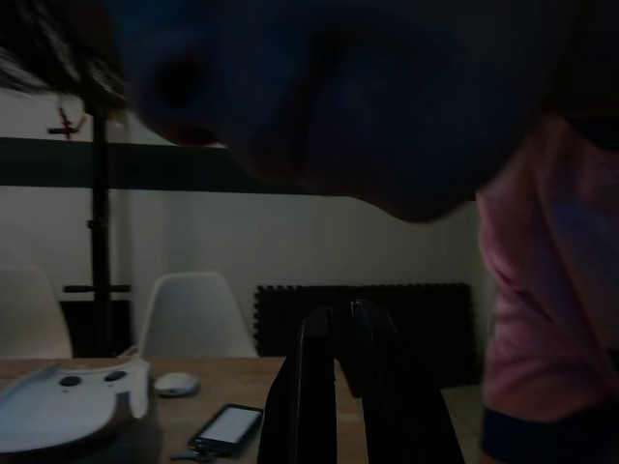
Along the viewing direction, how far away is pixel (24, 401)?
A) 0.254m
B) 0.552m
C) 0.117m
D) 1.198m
B
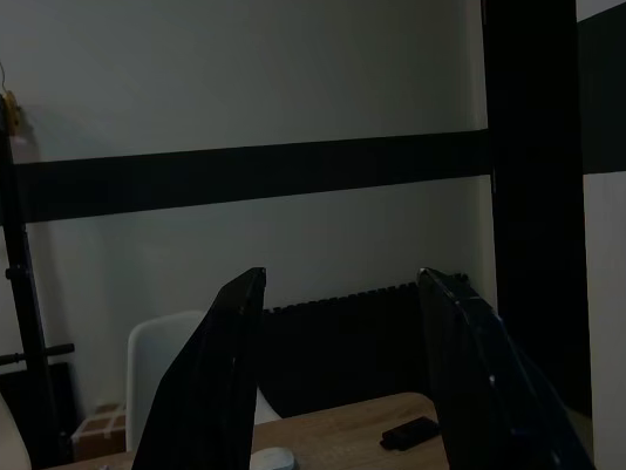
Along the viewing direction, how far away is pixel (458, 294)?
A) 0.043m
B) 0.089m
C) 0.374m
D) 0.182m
B
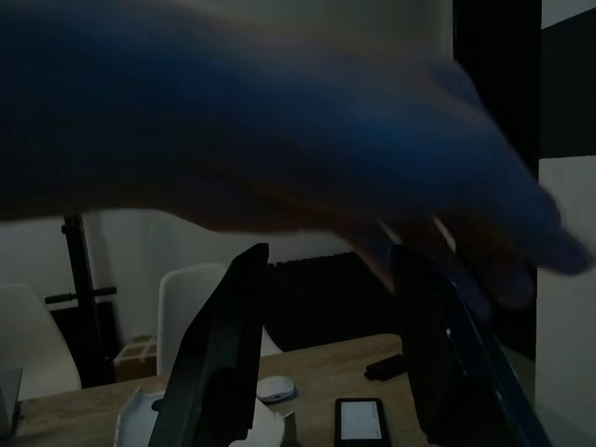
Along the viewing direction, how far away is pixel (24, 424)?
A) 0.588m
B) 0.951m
A
